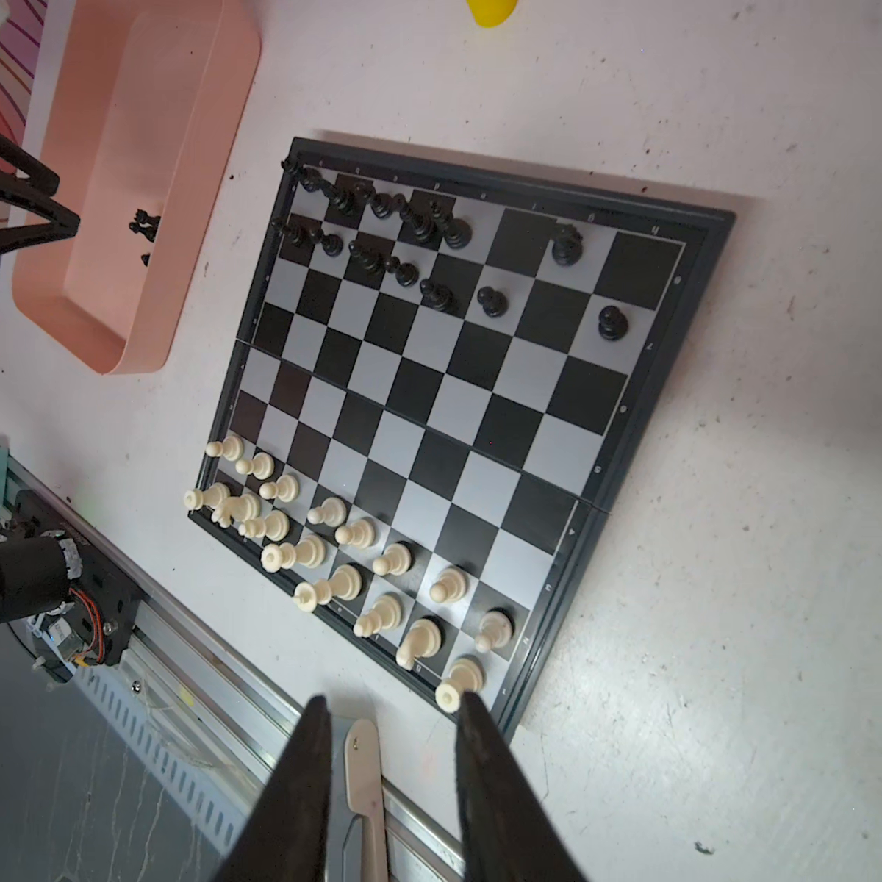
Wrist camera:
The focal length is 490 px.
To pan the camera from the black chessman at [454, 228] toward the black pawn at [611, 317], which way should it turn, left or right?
right

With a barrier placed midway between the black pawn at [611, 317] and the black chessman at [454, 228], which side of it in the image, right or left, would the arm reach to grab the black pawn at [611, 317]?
right

